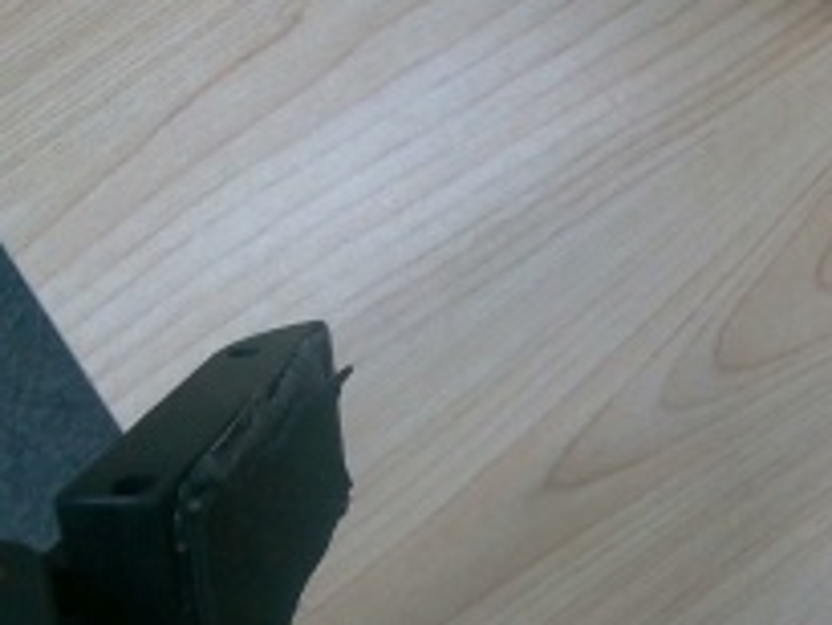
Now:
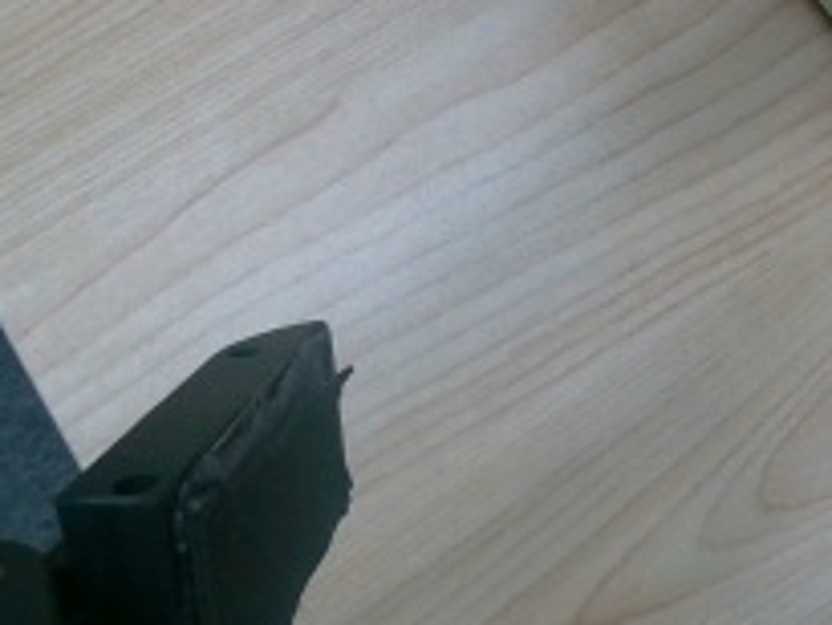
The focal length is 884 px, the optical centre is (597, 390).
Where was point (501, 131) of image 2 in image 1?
[456, 32]
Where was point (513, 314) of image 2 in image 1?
[476, 202]
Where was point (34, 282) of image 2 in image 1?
[28, 201]
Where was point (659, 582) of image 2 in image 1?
[624, 443]
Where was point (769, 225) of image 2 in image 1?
[716, 104]
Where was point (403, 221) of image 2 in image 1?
[368, 122]
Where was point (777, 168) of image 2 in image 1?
[721, 50]
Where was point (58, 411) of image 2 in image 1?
[59, 317]
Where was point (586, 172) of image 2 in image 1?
[539, 65]
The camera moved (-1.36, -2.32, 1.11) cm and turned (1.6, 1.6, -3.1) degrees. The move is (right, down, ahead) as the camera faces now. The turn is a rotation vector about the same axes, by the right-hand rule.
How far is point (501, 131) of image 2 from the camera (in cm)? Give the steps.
Match in image 1: (456, 32)
Lens distortion: small
With the camera's turn undone = (456, 32) rotated by (-1.6, -1.6, 3.1) degrees = (451, 51)
Shift in y = 51 - 131 = -80 px
Pixels from centre = 51 - 390 = -339 px
Depth = (focal length * move down - pixels from centre * move ahead) / shift = (884 * (-2.32) - (-339) * 1.11) / (-80) = (-2050.88 - (-376.29)) / (-80) = -1674.59 / (-80) = 20.9 cm
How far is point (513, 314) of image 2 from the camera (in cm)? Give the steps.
Match in image 1: (476, 202)
Lens distortion: small
With the camera's turn undone = (476, 202) rotated by (-1.6, -1.6, 3.1) degrees = (461, 220)
Shift in y = 220 - 314 = -94 px
Pixels from centre = 220 - 390 = -170 px
Depth = (focal length * move down - pixels from centre * move ahead) / shift = (884 * (-2.32) - (-170) * 1.11) / (-94) = (-2050.88 - (-188.7)) / (-94) = -1862.18 / (-94) = 19.8 cm
